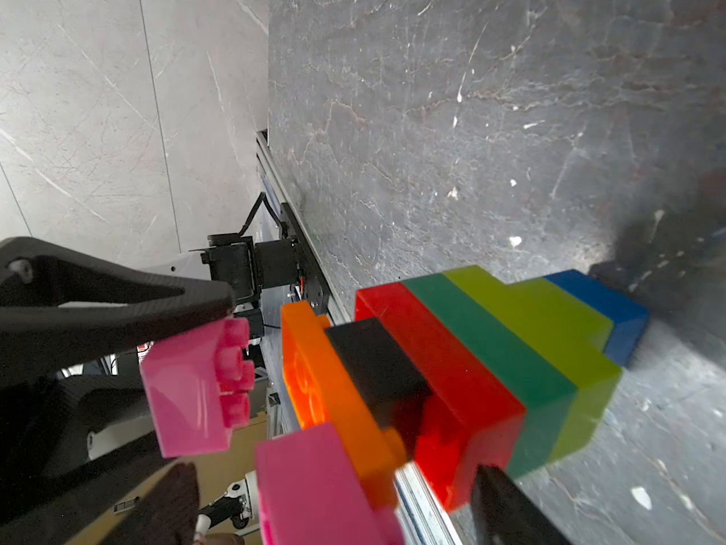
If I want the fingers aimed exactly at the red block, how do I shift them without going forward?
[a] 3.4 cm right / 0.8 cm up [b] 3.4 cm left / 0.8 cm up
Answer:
a
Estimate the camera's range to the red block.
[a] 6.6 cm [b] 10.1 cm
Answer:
b
